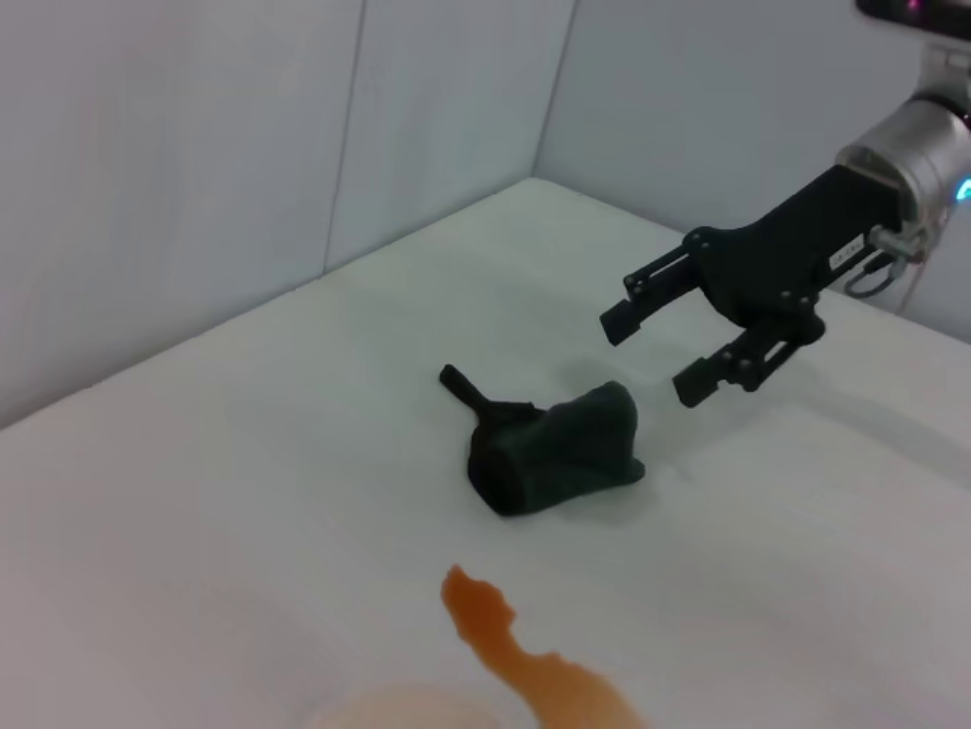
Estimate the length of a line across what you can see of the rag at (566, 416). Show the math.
True size ≈ 10.1 cm
Edge pixels: (471, 444), (631, 398)
Size in the image = sqrt((631 - 471)^2 + (444 - 398)^2) = 166 px
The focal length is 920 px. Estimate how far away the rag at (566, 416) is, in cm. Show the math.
Depth = focal length * true size / size in the image = 920 * 10.1 / 166 = 56.0 cm
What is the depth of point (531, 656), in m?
0.423
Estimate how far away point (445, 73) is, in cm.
72.7
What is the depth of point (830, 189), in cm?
50.5
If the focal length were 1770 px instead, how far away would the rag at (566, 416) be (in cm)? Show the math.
Depth = focal length * true size / size in the image = 1770 * 10.1 / 166 = 107.7 cm
